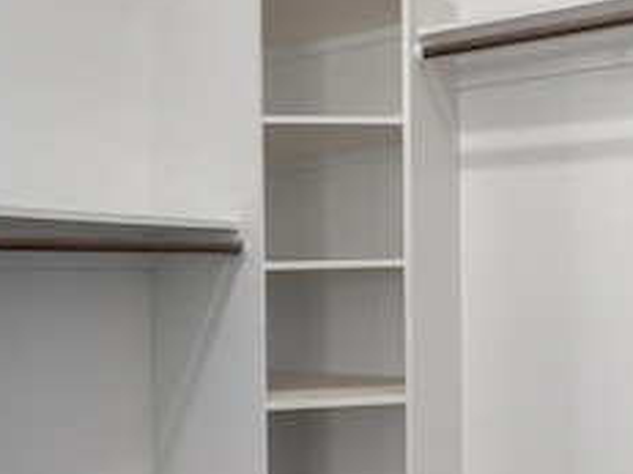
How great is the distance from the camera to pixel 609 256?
2.22 meters

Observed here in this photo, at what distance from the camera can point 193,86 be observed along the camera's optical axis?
209 centimetres

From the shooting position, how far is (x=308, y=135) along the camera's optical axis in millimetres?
2245

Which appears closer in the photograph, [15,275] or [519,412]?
[15,275]

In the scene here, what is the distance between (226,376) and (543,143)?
1039 millimetres

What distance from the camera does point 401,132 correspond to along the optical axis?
7.41 ft

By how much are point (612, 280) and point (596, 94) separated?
0.47 m

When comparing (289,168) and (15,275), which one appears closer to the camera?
(15,275)

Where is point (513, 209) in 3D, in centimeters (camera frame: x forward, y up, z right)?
(235, 7, 52)

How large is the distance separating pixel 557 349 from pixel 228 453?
91 centimetres

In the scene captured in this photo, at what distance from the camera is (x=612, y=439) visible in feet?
7.23

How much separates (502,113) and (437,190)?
0.30m

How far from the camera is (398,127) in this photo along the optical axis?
2.19m

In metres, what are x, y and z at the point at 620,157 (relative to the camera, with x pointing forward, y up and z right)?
(2.22, 0.19, 0.75)

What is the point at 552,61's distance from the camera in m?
2.30

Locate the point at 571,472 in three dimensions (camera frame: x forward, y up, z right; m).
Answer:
(2.25, -0.62, 0.66)

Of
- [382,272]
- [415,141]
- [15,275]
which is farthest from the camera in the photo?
[382,272]

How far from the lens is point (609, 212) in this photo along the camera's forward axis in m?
2.23

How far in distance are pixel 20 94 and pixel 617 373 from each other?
1.60m

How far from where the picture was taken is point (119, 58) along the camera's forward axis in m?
2.09

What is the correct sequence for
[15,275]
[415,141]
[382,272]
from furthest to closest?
[382,272], [415,141], [15,275]

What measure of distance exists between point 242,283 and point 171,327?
26 cm
